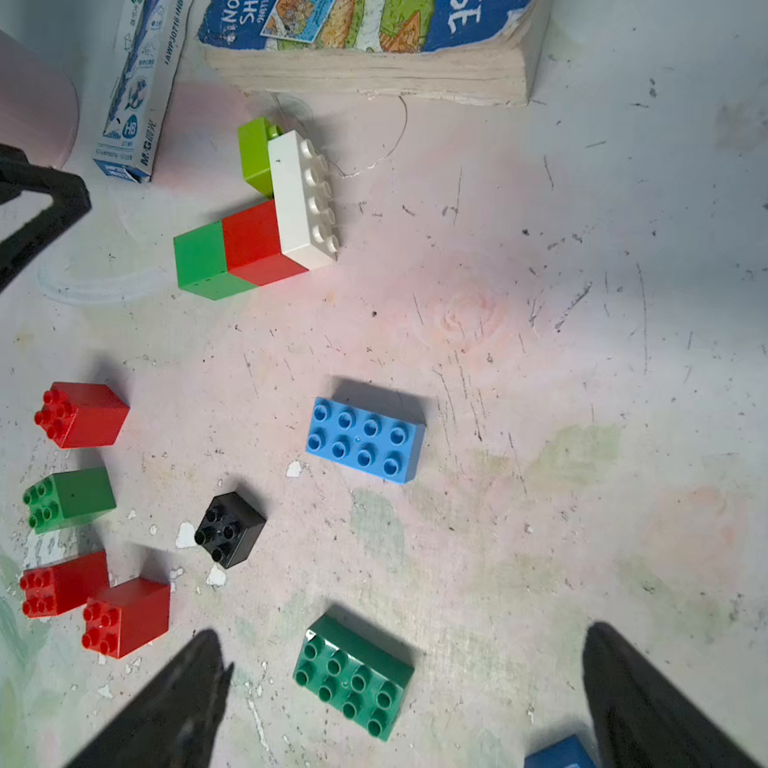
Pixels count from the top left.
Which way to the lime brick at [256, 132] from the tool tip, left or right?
left
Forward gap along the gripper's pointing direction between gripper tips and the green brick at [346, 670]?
9.3 cm
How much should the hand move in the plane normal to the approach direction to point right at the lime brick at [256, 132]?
left: 8.7 cm, then up: 10.5 cm
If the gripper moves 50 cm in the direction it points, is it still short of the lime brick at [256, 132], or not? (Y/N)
N
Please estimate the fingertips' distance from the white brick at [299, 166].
24.6 cm
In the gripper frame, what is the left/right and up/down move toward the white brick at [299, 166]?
left: 5.8 cm, then up: 8.7 cm
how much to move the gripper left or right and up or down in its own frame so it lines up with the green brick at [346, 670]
left: 2.8 cm, then down: 15.1 cm
